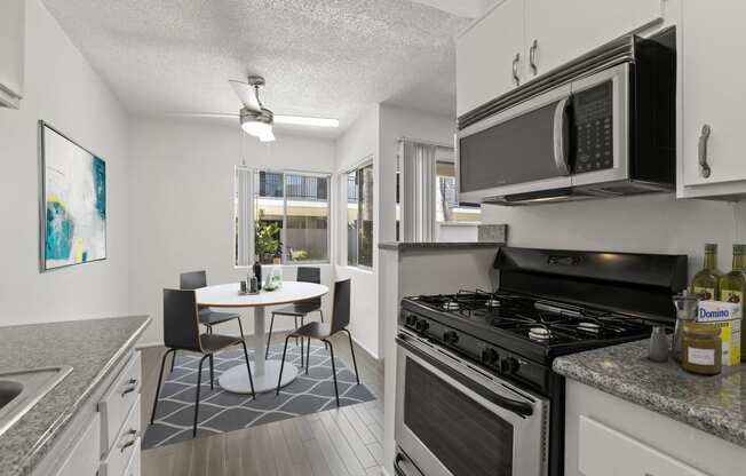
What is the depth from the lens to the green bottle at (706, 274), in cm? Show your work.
Opposite edges: (709, 243), (703, 300)
Real size across the view ≈ 18.0 cm
Apparent size = √((709 − 703)² + (300 − 243)²) = 57 px
Focal length ≈ 350 px
Distance from the camera = focal length × real size ÷ apparent size = 350 × 18.0 ÷ 57 = 110.5 cm
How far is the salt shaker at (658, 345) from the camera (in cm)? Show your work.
Opposite edges: (661, 325), (657, 362)
Real size across the view ≈ 10.1 cm
Apparent size = √((661 − 657)² + (362 − 325)²) = 37 px
Distance from the camera = focal length × real size ÷ apparent size = 350 × 10.1 ÷ 37 = 95.5 cm
